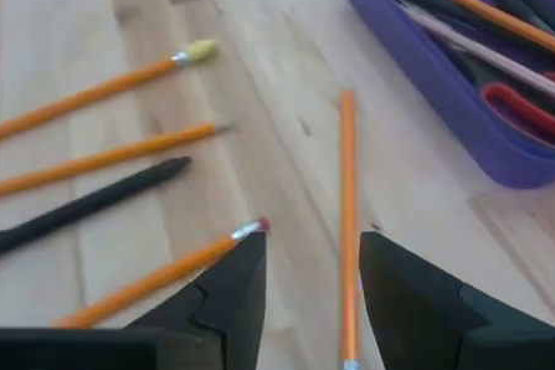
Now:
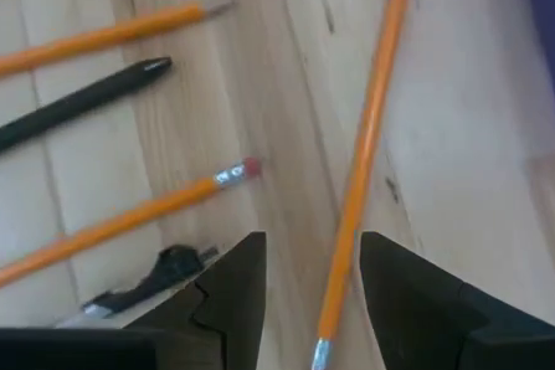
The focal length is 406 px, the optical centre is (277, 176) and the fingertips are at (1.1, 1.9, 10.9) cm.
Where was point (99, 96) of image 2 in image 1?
[130, 188]
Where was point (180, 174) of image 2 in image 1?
[199, 242]
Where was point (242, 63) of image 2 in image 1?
[245, 160]
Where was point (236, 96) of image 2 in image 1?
[243, 181]
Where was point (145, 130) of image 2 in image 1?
[169, 212]
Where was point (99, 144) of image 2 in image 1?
[127, 226]
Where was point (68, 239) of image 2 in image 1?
[88, 307]
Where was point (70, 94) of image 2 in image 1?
[103, 188]
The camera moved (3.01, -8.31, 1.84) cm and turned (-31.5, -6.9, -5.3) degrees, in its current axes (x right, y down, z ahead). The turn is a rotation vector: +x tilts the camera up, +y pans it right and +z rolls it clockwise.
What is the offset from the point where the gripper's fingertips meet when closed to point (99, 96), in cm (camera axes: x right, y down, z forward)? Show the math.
Match in image 1: (130, 188)
Lens distortion: small
With the camera's turn undone = (130, 188) rotated by (31.5, 6.9, 5.3) degrees = (177, -66)
Disparity in y = -66 − 96 = -162 px
Pixels from centre = -66 − 176 = -242 px
Depth = (focal length × move down − pixels from centre × move ahead) / disparity = (406 × (-8.31) − (-242) × 1.84) / (-162) = (-3373.86 − (-445.28)) / (-162) = -2928.58 / (-162) = 18.1 cm
Right of the camera = (x − centre x) × depth / focal length = (99 − 277) × 18.1 / 406 = -7.9 cm
Down from the camera = (y − centre y) × depth / focal length = (96 − 176) × 18.1 / 406 = -3.6 cm
Offset = (right, down, depth) − fingertips = (-7.9, -3.6, 18.1) − (1.1, 1.9, 10.9) = (-9.0, -5.5, 7.2) cm
Is that point where the fingertips would close? no
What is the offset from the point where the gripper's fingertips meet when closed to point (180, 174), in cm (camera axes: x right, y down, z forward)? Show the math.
Match in image 1: (199, 242)
Lens distortion: small
With the camera's turn undone = (199, 242) rotated by (31.5, 6.9, 5.3) degrees = (251, 5)
Disparity in y = 5 − 174 = -169 px
Pixels from centre = 5 − 176 = -171 px
Depth = (focal length × move down − pixels from centre × move ahead) / disparity = (406 × (-8.31) − (-171) × 1.84) / (-169) = (-3373.86 − (-314.64)) / (-169) = -3059.22 / (-169) = 18.1 cm
Right of the camera = (x − centre x) × depth / focal length = (180 − 277) × 18.1 / 406 = -4.3 cm
Down from the camera = (y − centre y) × depth / focal length = (174 − 176) × 18.1 / 406 = -0.1 cm
Offset = (right, down, depth) − fingertips = (-4.3, -0.1, 18.1) − (1.1, 1.9, 10.9) = (-5.4, -2.0, 7.2) cm
Is that point where the fingertips would close? no
